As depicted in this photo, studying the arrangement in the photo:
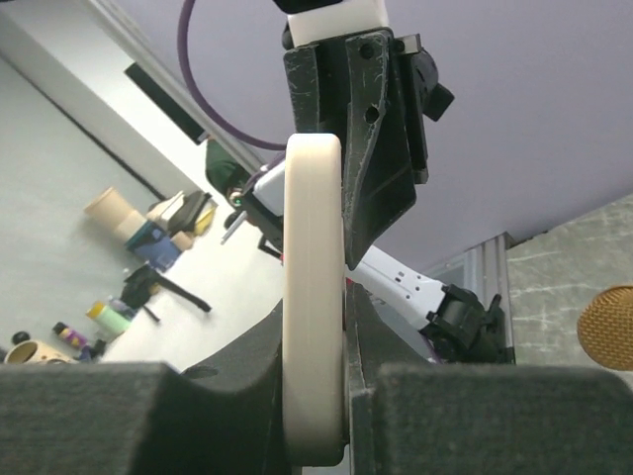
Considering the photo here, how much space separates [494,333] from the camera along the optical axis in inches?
25.32

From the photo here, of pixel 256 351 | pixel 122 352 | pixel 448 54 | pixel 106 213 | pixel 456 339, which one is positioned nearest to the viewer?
pixel 256 351

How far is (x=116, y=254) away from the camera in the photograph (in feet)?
9.86

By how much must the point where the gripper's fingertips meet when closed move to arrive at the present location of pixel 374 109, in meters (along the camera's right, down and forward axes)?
(0.026, -0.087, 0.079)

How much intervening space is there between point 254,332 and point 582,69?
28.20 inches

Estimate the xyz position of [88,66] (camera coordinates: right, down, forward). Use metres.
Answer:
(-1.584, -1.190, 3.085)

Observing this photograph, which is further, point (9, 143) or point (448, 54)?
point (9, 143)

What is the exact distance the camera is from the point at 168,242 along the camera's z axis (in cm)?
299.2

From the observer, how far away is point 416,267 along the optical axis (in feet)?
3.11

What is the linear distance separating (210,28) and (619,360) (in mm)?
756

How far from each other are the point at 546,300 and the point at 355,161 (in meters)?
0.56

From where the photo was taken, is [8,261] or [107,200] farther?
[107,200]

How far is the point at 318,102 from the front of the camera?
0.24 m

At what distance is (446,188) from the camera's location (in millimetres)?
805

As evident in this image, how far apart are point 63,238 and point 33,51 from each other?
1292 millimetres

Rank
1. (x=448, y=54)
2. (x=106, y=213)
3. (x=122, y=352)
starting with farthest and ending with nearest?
1. (x=106, y=213)
2. (x=122, y=352)
3. (x=448, y=54)

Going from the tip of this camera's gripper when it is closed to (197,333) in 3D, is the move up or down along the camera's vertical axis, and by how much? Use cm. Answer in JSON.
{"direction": "down", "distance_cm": 57.8}

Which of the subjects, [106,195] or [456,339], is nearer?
[456,339]

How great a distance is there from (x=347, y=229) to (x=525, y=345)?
1.727 feet

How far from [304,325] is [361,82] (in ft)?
0.58

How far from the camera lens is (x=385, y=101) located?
0.23 metres

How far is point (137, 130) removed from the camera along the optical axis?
3.13m

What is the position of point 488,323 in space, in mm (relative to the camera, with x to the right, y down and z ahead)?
(264, 131, 642)

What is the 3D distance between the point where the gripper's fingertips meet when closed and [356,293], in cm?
2.2

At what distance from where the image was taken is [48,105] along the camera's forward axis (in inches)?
123.64

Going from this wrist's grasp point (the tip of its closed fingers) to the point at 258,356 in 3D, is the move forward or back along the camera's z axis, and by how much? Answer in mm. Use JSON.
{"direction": "back", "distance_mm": 66}

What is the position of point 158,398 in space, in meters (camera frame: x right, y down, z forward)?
(-0.014, 0.014, 0.039)
